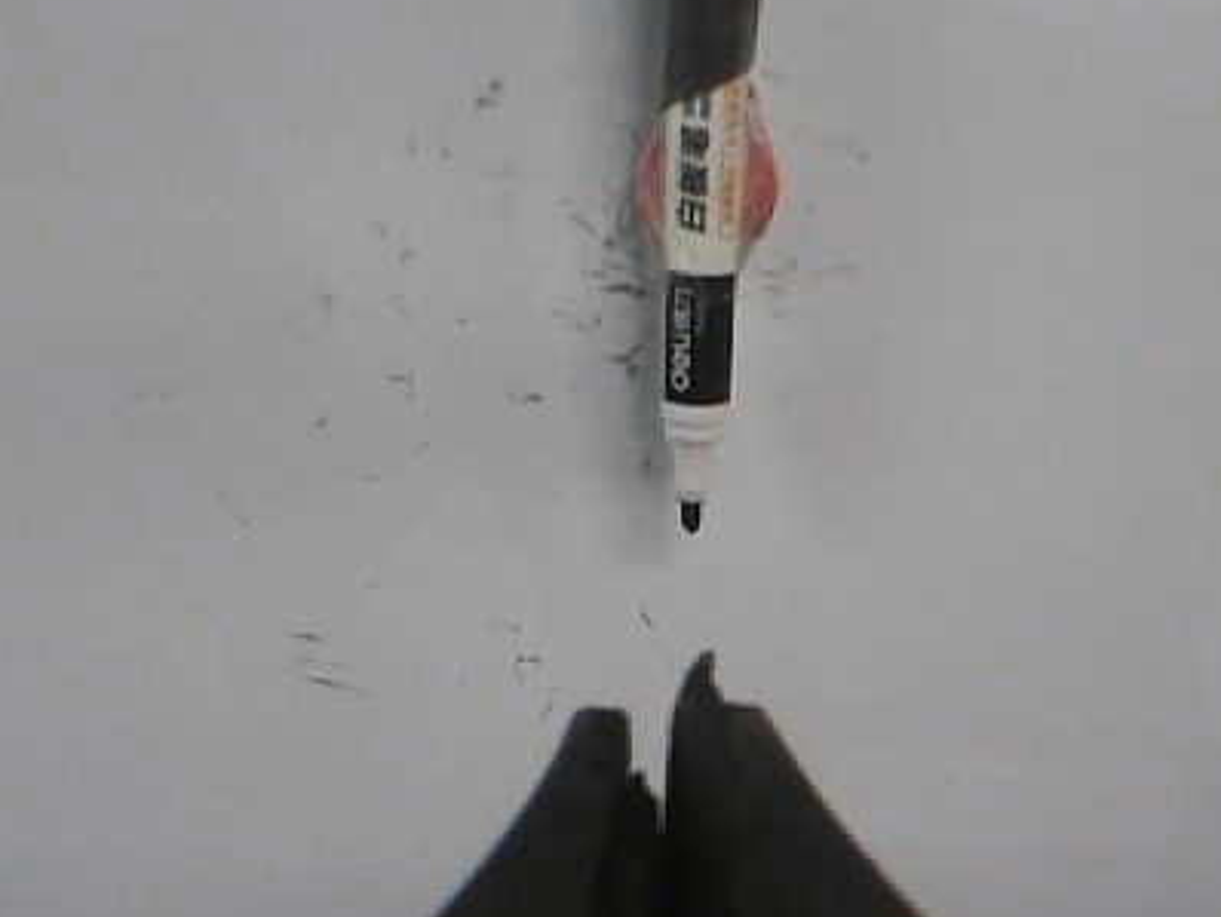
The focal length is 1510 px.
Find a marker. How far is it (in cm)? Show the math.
Position in the image: (707, 170)
Edges: (642, 191), (774, 191)
Size in pixels = 774 - 642 = 132 px
Actual size ≈ 2.7 cm
Depth = focal length · actual size / size in pixels = 1510 · 2.7 / 132 = 30.9 cm
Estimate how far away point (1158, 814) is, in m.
0.37
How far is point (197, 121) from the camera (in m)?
0.32
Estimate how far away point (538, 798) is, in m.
0.10
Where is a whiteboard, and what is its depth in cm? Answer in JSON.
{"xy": [188, 510], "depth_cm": 34.6}
